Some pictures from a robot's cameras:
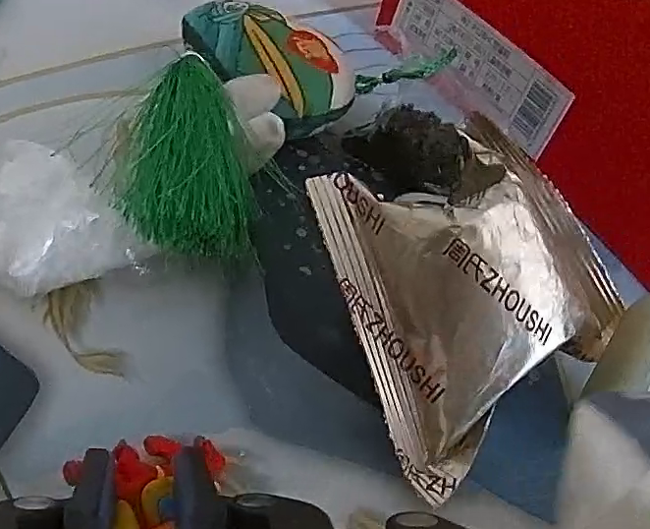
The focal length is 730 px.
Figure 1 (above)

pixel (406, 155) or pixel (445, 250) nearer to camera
pixel (445, 250)
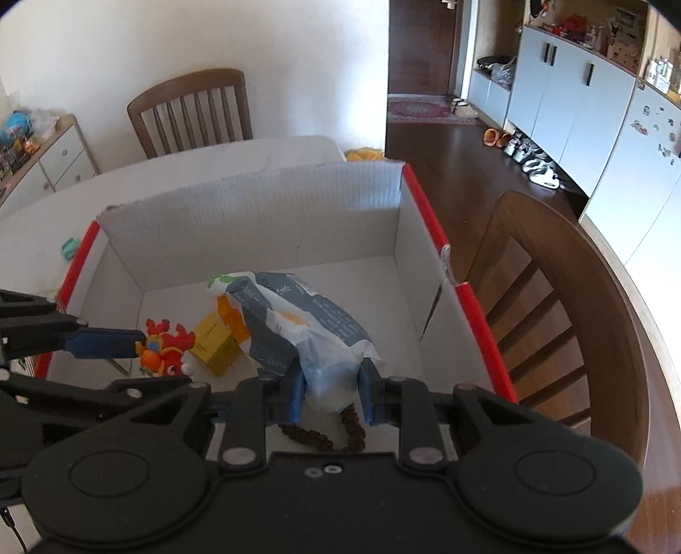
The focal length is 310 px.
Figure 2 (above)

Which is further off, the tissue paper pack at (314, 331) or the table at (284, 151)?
table
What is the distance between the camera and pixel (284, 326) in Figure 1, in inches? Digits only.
9.0
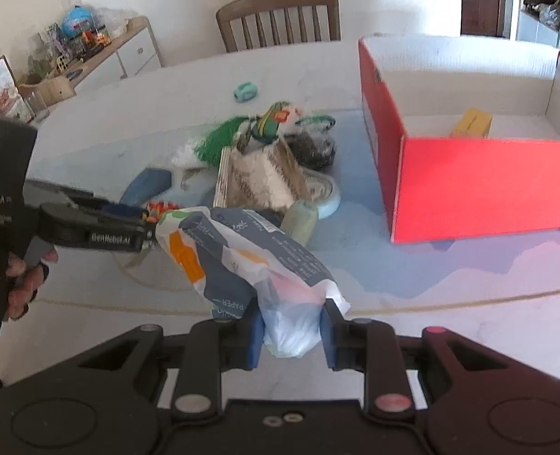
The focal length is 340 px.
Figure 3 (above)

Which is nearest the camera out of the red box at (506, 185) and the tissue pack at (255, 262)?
tissue pack
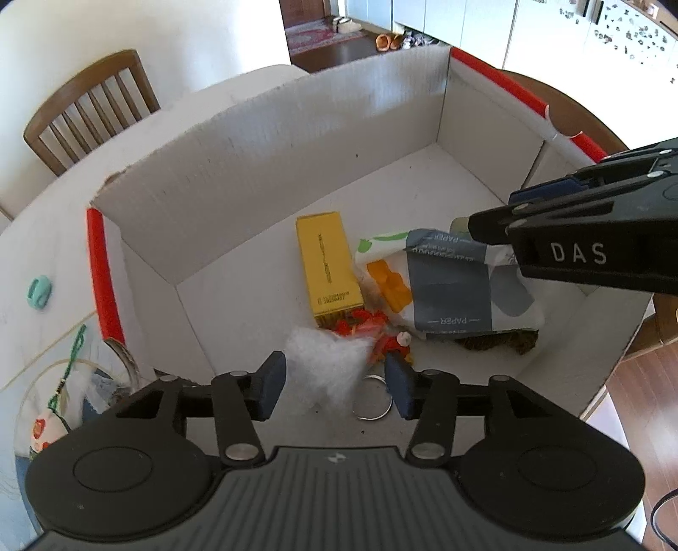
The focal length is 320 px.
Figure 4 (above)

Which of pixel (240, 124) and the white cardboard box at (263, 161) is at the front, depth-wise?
pixel (240, 124)
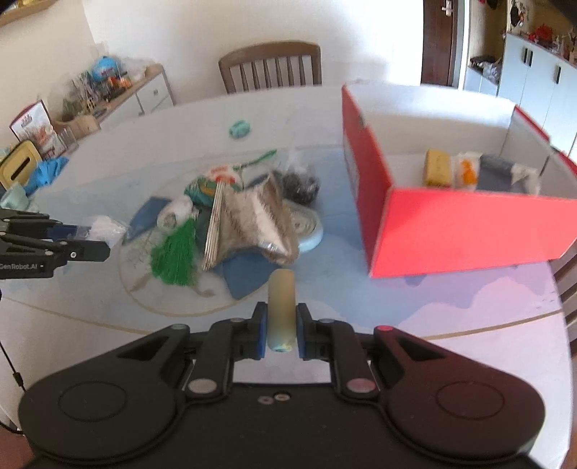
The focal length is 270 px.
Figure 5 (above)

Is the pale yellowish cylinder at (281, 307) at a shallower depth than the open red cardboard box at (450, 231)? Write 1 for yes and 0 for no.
1
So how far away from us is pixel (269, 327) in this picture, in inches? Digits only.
5.1
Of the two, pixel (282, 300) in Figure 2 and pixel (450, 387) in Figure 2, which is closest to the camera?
pixel (282, 300) in Figure 2
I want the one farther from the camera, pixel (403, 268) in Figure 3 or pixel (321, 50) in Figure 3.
pixel (321, 50) in Figure 3
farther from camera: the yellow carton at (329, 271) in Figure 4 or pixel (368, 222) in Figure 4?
pixel (368, 222) in Figure 4
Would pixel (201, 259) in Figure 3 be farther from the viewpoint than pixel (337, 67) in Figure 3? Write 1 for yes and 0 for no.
0
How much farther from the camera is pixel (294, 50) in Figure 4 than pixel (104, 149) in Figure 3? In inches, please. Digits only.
55.4
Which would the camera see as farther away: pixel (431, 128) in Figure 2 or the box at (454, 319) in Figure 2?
pixel (431, 128) in Figure 2
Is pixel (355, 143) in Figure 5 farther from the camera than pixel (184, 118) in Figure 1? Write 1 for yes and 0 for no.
1
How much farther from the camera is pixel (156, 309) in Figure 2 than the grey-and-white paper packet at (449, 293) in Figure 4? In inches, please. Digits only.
4.8
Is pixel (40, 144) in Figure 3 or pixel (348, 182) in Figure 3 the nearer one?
pixel (348, 182) in Figure 3
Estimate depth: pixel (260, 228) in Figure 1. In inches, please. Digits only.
9.3
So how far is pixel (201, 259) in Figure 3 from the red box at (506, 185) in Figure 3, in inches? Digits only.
8.5
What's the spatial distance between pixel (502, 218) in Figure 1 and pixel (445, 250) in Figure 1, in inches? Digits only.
0.8
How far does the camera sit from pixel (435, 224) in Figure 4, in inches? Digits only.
9.4
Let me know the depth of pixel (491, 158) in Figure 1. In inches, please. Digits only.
8.9
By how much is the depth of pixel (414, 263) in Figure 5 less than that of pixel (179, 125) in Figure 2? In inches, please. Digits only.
29.8
